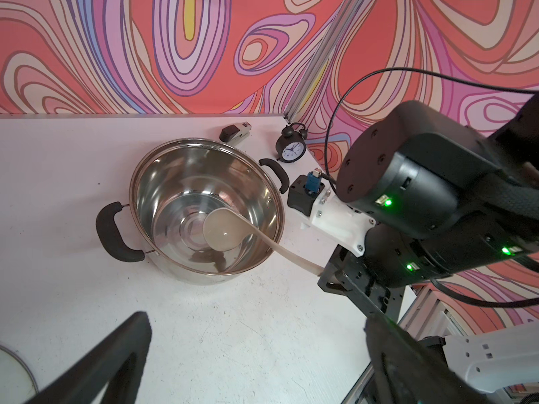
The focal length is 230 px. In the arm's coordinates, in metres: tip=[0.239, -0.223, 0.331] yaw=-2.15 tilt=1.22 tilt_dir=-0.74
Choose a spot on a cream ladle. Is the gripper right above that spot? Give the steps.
Cream ladle: pixel (227, 228)
Going straight down, the gripper lands at: (167, 385)
Gap right in the picture ~ 0.040 m
Gap up in the picture ~ 0.203 m
Picture right, in the arm's axes = (cos(yaw), sin(yaw)) = (cos(-2.15), sin(-2.15)) = (-0.547, -0.837)
Picture up, in the arm's axes = (-sin(yaw), cos(yaw)) = (0.837, -0.547)
Move = gap right * picture right + gap up * picture up = 0.040 * (-0.547, -0.837) + 0.203 * (0.837, -0.547) = (0.148, -0.145) m
New position = tip + move = (0.239, -0.223) + (0.148, -0.145) = (0.387, -0.368) m
Length of the move = sqrt(0.148**2 + (-0.145)**2) = 0.207 m
Lined up (within 0.02 m)? 0.207 >= 0.02, so no
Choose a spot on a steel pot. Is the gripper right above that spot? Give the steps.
Steel pot: pixel (194, 175)
Going straight down, the gripper lands at: (167, 385)
Gap right in the picture ~ -0.036 m, ignoring height (the point only appears right of the landing spot because of the viewpoint)
Gap up in the picture ~ 0.317 m
Picture right, in the arm's axes = (cos(yaw), sin(yaw)) = (cos(-2.15), sin(-2.15)) = (-0.547, -0.837)
Picture up, in the arm's axes = (-sin(yaw), cos(yaw)) = (0.837, -0.547)
Move = gap right * picture right + gap up * picture up = -0.036 * (-0.547, -0.837) + 0.317 * (0.837, -0.547) = (0.285, -0.143) m
New position = tip + move = (0.239, -0.223) + (0.285, -0.143) = (0.524, -0.366) m
Length of the move = sqrt(0.285**2 + (-0.143)**2) = 0.319 m
Lined up (within 0.02 m)? 0.319 >= 0.02, so no
